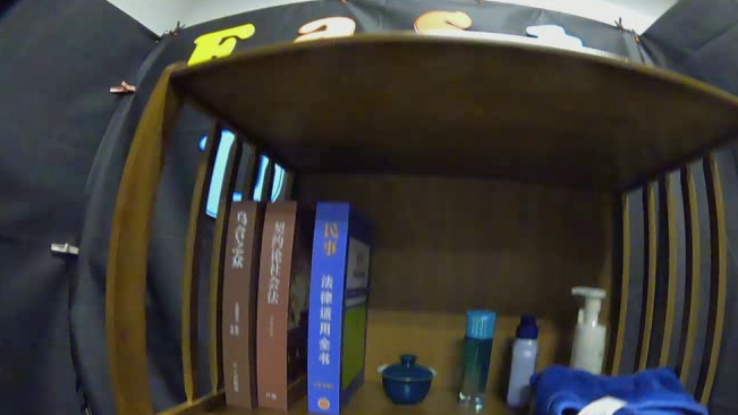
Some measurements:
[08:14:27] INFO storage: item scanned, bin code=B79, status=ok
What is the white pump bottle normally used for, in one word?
Dispensing

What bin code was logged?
The logged bin code was B79.

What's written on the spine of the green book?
The book's spine is blue, not green.

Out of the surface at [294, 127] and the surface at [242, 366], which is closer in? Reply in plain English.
It's the surface at [242, 366].

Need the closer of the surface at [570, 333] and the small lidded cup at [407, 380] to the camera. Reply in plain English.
The small lidded cup at [407, 380] is closer to the camera.

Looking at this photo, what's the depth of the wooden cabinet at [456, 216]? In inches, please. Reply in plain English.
Estimated at 21.5 in.

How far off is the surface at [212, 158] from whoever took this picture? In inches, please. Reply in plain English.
Its depth is about 14.9 in.

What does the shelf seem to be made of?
Brown wood.

